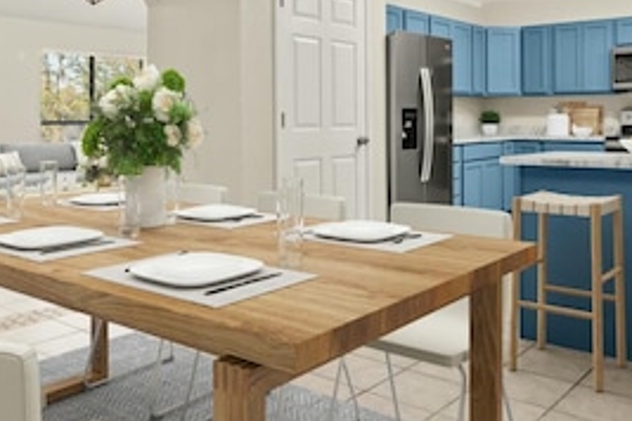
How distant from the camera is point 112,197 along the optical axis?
2.67 meters

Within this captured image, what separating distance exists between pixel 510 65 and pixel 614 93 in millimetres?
1009

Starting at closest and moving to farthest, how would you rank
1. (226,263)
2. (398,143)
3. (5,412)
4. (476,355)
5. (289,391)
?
(5,412) → (226,263) → (476,355) → (289,391) → (398,143)

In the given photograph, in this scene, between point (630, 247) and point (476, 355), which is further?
point (630, 247)

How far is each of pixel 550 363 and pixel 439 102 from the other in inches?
122

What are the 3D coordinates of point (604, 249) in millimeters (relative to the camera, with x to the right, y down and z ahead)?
(1274, 154, 3291)

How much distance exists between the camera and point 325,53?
471 centimetres

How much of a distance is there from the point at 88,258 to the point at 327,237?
0.62 metres

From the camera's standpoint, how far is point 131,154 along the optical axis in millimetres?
2007

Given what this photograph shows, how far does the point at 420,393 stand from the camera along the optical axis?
295 cm

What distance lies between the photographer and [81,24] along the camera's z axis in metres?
9.18

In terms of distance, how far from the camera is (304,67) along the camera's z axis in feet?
14.9

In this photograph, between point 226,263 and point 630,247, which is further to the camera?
point 630,247

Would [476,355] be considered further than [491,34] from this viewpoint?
No

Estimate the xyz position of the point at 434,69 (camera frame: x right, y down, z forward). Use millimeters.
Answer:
(967, -1172, 5835)

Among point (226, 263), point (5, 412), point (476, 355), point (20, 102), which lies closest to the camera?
point (5, 412)

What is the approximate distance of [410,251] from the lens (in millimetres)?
1797

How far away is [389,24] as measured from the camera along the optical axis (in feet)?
19.1

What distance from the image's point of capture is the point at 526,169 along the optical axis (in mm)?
3496

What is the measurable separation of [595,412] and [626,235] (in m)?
0.85

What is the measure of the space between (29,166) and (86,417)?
5.93 metres

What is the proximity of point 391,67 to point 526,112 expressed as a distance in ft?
8.94

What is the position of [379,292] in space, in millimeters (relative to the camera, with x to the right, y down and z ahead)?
(120, 148, 1416)
